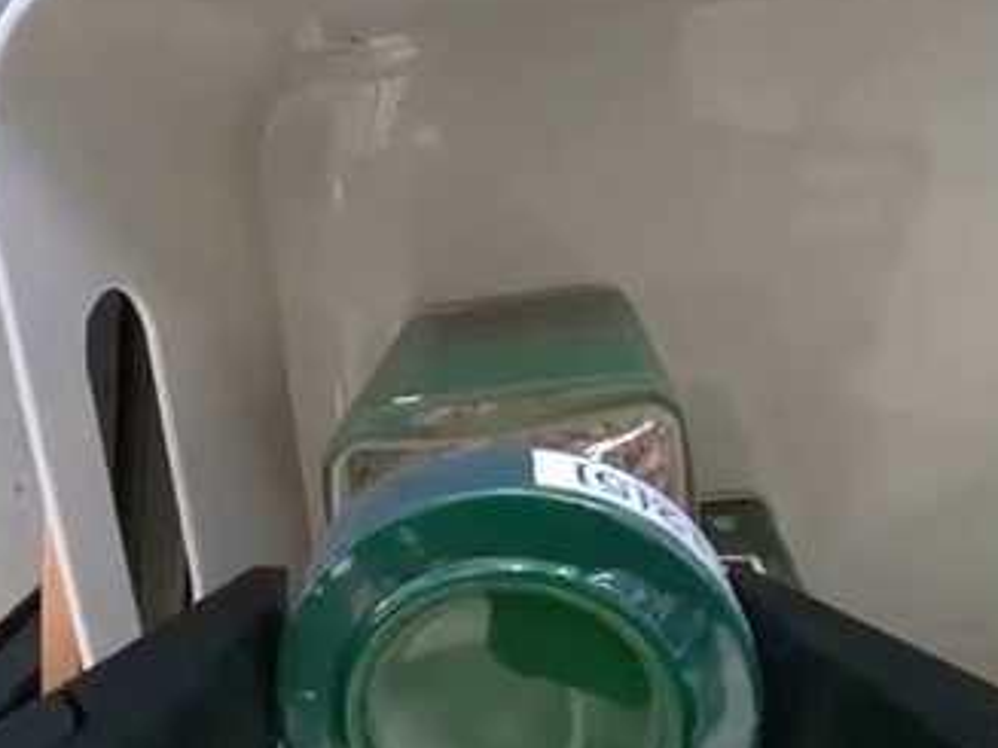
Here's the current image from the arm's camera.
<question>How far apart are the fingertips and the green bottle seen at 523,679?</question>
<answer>That's about 0.8 in.</answer>
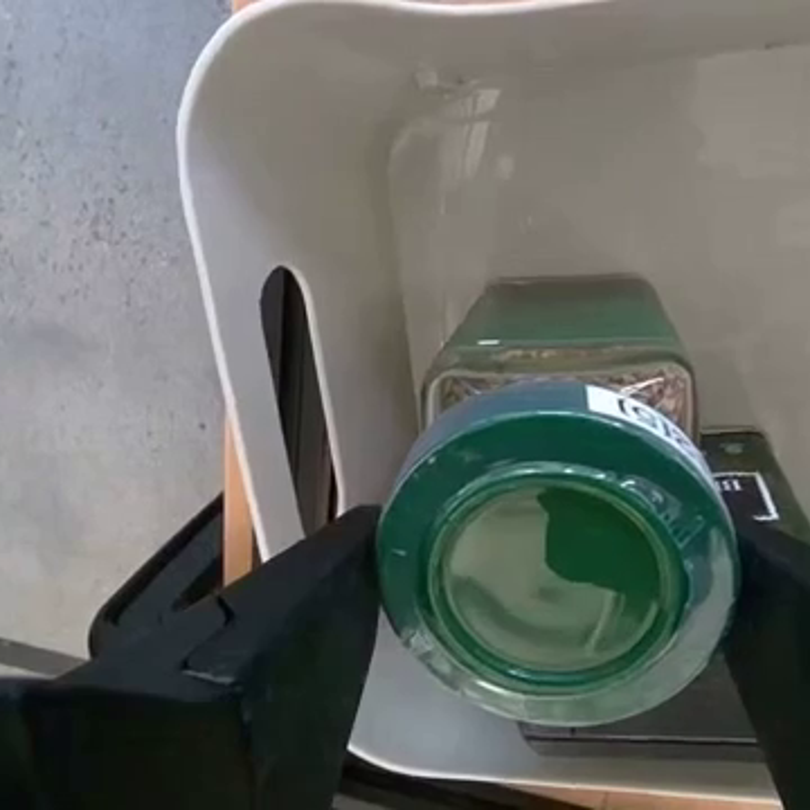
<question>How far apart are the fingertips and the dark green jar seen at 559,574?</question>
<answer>That's about 0.8 in.</answer>
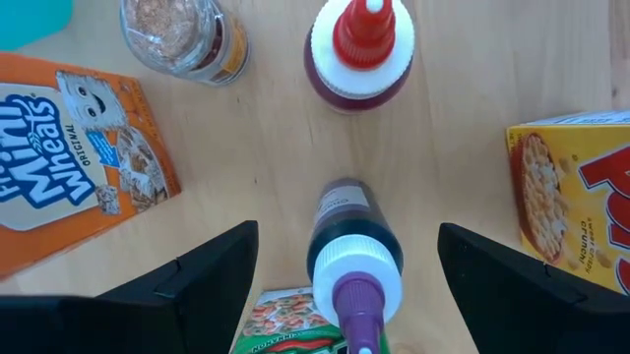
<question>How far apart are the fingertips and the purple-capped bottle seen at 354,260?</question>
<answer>That's about 0.7 in.</answer>
